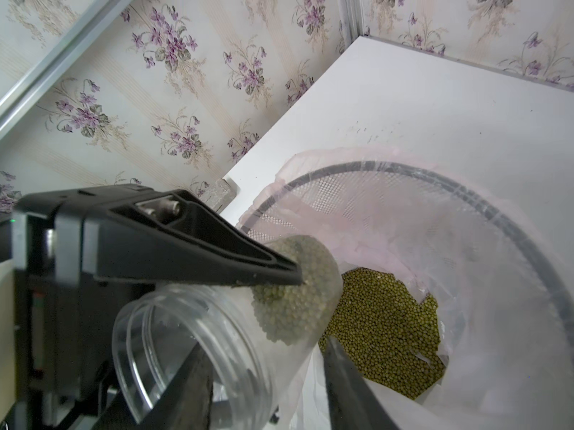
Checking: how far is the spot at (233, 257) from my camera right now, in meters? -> ~0.097 m
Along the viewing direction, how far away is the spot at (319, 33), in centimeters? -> ~66.4 cm
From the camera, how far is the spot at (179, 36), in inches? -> ~18.6 in
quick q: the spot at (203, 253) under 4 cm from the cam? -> Nope
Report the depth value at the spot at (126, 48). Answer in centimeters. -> ~43.2 cm
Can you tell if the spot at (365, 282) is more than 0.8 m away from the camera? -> Nope
